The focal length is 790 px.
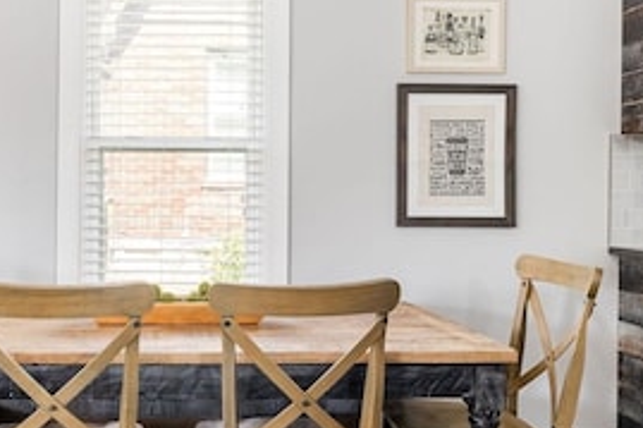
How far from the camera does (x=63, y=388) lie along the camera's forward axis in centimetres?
191

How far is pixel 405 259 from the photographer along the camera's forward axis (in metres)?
3.48

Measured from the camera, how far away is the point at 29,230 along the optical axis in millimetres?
3217

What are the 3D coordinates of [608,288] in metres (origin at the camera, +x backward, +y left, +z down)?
(-3.65, -1.19, 0.31)

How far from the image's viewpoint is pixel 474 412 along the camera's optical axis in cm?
228

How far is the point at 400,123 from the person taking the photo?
11.3ft

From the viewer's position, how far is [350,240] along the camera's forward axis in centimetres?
344

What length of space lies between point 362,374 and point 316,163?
52.1 inches

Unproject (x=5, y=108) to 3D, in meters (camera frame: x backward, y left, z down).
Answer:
(-3.19, 1.35, -0.45)

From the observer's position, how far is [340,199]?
3.43 m

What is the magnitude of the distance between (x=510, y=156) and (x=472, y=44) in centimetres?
50

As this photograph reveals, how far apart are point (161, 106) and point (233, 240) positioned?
650mm

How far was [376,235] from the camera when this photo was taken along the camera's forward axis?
3455 millimetres

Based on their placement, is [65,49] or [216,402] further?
[65,49]

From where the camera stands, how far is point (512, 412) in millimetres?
2954

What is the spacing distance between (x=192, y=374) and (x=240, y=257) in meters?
1.23

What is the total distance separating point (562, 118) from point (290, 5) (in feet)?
4.11

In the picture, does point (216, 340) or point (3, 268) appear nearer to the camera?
point (216, 340)

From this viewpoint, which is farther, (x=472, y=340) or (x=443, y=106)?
(x=443, y=106)

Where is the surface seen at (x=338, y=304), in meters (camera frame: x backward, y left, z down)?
(-1.92, -0.03, 0.22)

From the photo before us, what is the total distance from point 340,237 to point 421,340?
111cm
